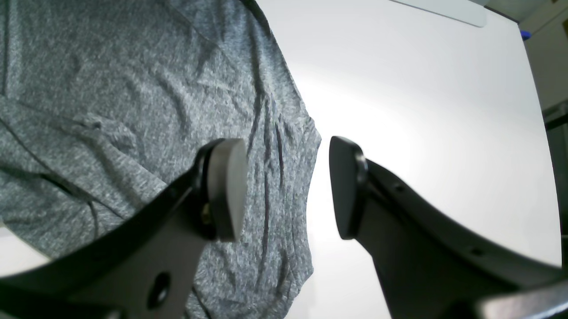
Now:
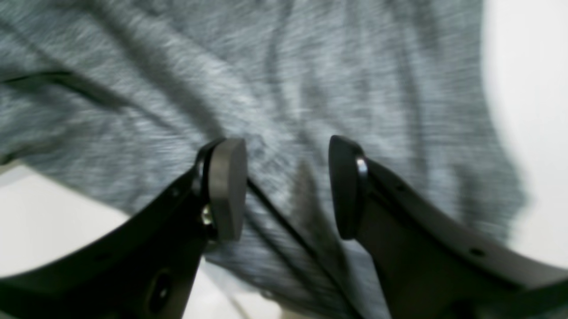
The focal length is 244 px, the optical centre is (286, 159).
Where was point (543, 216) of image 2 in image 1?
[324, 272]
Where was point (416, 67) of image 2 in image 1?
[272, 188]
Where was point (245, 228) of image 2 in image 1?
hidden
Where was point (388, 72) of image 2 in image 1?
[257, 190]
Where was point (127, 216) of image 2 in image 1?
hidden
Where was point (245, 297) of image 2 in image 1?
out of view
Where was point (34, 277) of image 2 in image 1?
on the gripper
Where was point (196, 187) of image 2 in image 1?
on the gripper
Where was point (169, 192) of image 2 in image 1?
on the gripper
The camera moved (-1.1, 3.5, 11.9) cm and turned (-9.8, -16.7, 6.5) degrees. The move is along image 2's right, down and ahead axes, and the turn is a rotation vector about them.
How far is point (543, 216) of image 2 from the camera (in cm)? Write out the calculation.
Same point in image 1: (324, 272)
Lens distortion: small
Without the rotation = (324, 272) rotated by (9.8, 16.7, -6.5) degrees = (409, 224)
Parallax in x = 409 − 543 = -134 px
Pixels from centre = 409 − 286 = 123 px
Depth = (focal length × move right − pixels from centre × move ahead) / parallax = (244 × (-1.1) − 123 × 11.9) / (-134) = (-268.4 − 1463.7) / (-134) = -1732.1 / (-134) = 12.9 cm
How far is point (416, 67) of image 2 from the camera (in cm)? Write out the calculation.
Same point in image 1: (272, 188)
Lens distortion: small
Without the rotation = (272, 188) rotated by (9.8, 16.7, -6.5) degrees = (345, 143)
Parallax in y = 143 − 67 = 76 px
Pixels from centre = 143 − 159 = -16 px
Depth = (focal length × move down − pixels from centre × move ahead) / parallax = (244 × 3.5 − (-16) × 11.9) / 76 = (854 − (-190.4)) / 76 = 1044.4 / 76 = 13.7 cm
